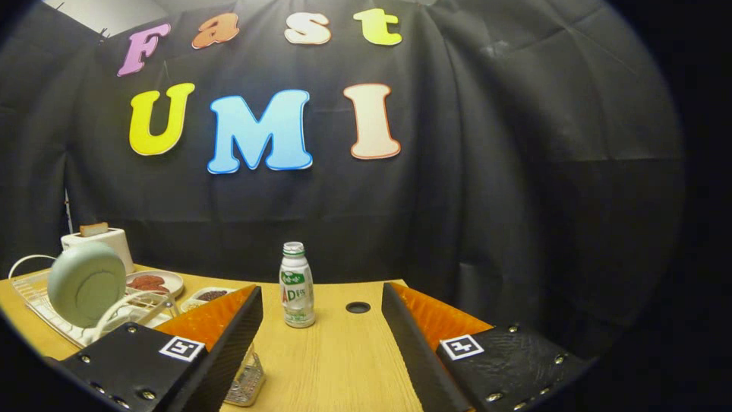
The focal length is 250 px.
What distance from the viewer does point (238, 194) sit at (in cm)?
70.3

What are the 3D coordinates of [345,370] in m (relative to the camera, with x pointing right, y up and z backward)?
(-0.017, -0.291, -0.301)

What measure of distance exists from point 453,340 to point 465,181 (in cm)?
76.7

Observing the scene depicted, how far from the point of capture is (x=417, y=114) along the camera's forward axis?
775mm

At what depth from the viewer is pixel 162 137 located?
62.3 cm

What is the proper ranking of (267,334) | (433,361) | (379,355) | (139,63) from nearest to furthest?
(433,361) < (379,355) < (267,334) < (139,63)

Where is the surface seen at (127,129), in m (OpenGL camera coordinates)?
(-0.900, 0.325, -0.577)

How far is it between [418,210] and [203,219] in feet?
2.333

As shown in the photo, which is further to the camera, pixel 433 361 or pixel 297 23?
pixel 297 23

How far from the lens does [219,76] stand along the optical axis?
0.650 meters

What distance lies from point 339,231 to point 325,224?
0.051 metres

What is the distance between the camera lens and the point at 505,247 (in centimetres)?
64.5

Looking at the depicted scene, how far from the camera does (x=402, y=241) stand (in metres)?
0.807

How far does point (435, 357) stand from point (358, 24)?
1103 mm

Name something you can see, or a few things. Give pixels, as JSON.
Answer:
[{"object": "dish rack", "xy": [38, 299]}, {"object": "plate", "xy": [87, 284]}]

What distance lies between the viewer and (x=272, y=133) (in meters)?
0.708

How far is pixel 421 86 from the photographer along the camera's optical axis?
30.40 inches

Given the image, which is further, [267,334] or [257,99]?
[257,99]
